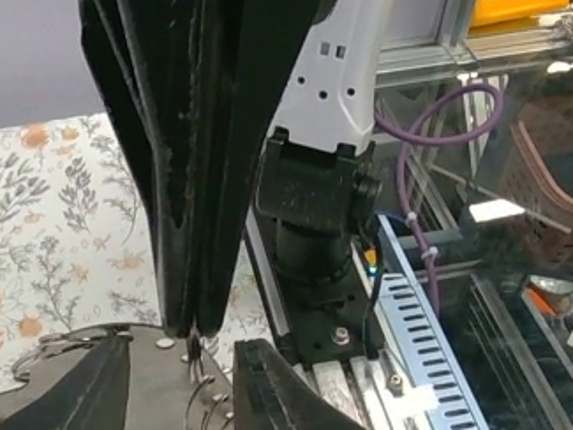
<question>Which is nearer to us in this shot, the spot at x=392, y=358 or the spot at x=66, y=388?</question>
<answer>The closer one is the spot at x=66, y=388.</answer>
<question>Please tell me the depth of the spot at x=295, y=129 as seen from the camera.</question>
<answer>About 48.7cm from the camera.</answer>
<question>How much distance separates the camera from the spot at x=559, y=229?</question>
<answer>Approximately 65.5cm.</answer>
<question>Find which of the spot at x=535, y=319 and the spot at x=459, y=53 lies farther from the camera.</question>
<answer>That would be the spot at x=459, y=53.</answer>
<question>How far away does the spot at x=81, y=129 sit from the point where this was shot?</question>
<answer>Depth: 73.2cm.</answer>
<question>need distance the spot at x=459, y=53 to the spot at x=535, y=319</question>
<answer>It comes to 38.1cm.</answer>
